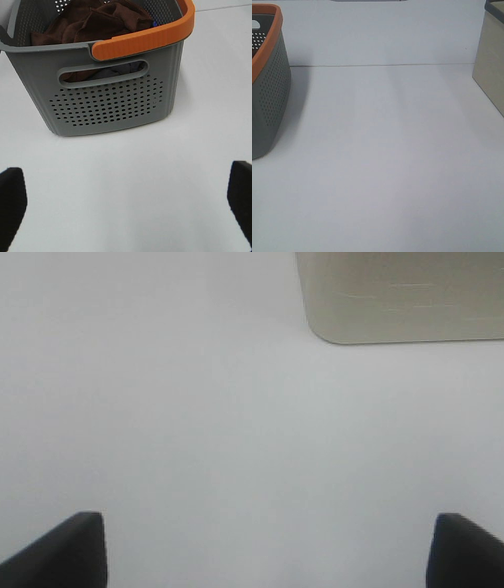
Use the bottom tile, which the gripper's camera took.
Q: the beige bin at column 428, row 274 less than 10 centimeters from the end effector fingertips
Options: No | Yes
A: No
